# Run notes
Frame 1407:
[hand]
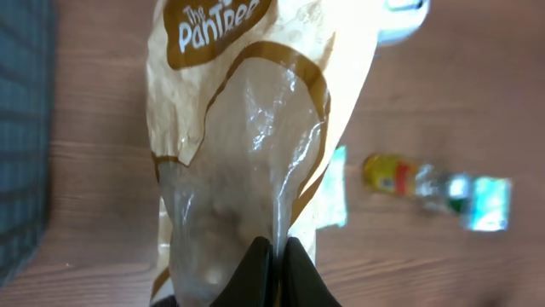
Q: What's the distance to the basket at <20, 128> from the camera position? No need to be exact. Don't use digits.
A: twenty-six centimetres
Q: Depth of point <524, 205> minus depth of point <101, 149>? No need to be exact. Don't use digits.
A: twenty centimetres
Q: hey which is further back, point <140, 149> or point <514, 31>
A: point <514, 31>
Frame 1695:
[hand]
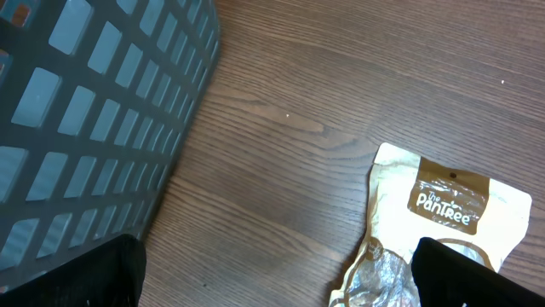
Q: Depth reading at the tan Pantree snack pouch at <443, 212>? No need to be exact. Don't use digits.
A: twenty-seven centimetres
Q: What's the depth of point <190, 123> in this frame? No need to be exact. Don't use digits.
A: thirty-one centimetres
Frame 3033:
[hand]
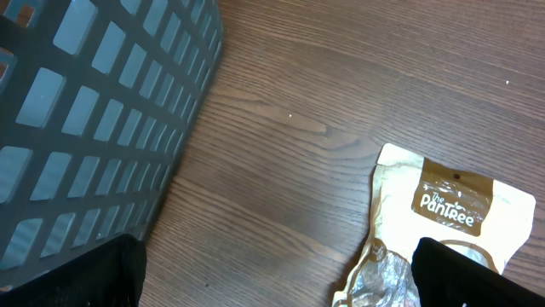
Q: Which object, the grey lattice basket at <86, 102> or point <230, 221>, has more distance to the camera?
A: point <230, 221>
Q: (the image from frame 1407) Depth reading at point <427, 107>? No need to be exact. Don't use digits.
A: fifty centimetres
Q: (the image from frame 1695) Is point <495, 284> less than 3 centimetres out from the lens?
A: no
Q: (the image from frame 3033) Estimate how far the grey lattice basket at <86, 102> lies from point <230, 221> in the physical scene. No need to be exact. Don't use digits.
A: twenty-one centimetres
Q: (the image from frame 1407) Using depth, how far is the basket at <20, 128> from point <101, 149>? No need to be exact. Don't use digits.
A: ten centimetres
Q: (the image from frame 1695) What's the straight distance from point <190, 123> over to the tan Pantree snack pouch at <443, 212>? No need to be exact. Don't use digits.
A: twenty-eight centimetres
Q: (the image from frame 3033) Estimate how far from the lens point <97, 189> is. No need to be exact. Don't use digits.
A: eighteen centimetres
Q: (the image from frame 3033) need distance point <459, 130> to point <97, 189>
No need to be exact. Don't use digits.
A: thirty-five centimetres
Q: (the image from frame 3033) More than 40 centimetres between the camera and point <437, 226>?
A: no
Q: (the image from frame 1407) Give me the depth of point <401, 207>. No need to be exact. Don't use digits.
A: forty-nine centimetres
